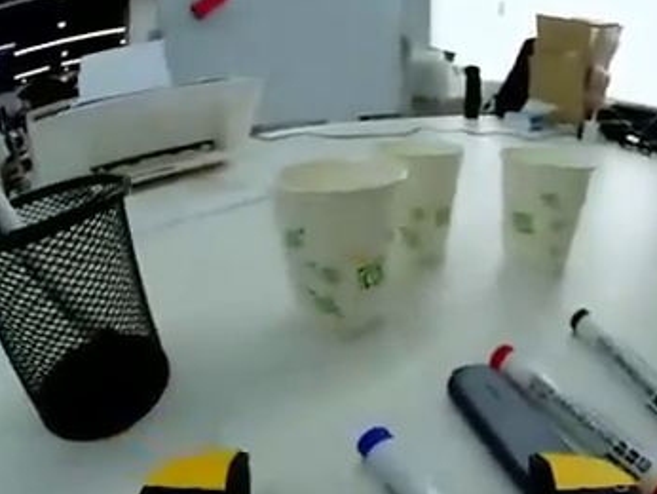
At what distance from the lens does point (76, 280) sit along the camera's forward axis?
0.419 feet

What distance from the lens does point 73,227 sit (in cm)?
12.2

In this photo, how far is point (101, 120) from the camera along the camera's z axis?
0.559 metres

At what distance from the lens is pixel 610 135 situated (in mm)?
1049

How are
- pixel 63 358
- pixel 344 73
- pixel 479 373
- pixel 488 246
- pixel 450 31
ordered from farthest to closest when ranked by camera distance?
pixel 450 31 > pixel 344 73 > pixel 488 246 > pixel 479 373 > pixel 63 358

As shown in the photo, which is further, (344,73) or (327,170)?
(344,73)

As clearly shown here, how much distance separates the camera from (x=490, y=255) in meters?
0.294

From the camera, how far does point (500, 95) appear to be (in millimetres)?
1563

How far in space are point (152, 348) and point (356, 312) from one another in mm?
104

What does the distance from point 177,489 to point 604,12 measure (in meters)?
2.532

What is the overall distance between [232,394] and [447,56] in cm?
248.4

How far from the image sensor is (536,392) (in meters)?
0.144

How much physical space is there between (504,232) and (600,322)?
0.328ft

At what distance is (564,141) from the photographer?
37.12 inches

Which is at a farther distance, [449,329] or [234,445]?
[449,329]

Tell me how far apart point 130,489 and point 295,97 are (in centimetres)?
117.6

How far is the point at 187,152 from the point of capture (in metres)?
0.723

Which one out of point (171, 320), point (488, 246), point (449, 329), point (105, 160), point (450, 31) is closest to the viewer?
point (449, 329)

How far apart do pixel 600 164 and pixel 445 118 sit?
2.546ft

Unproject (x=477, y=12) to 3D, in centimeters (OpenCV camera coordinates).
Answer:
(94.8, -161.4, 224.2)

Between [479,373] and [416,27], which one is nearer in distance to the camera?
[479,373]

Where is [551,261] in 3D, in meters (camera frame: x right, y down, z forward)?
(0.158, 0.009, 0.253)

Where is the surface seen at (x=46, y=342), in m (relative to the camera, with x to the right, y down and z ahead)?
(-0.112, 0.034, 0.125)
